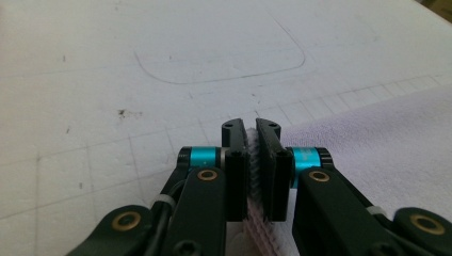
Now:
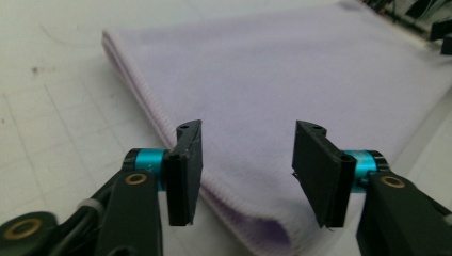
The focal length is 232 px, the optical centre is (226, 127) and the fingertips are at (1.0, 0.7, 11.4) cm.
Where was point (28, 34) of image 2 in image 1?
[121, 64]
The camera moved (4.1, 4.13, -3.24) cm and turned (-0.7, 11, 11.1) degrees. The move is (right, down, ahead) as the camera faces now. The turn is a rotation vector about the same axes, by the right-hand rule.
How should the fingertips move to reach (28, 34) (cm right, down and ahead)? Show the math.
Same point in image 1: (121, 64)
Lens distortion: small
With the camera's turn undone = (121, 64) rotated by (0.7, -11, -11.1) degrees = (49, 82)
Parallax in y = 82 − 34 = 48 px
Pixels from centre = 82 − 127 = -45 px
Depth = (focal length × move down − pixels from centre × move ahead) / parallax = (232 × 4.13 − (-45) × (-3.24)) / 48 = (958.16 − 145.8) / 48 = 812.36 / 48 = 16.9 cm
Right of the camera ≈ -14.6 cm
Down from the camera ≈ -6.9 cm
Offset = (right, down, depth) − fingertips = (-14.6, -6.9, 16.9) − (1.0, 0.7, 11.4) = (-15.6, -7.6, 5.5) cm
If I closed now, would that point be between the fingertips? no
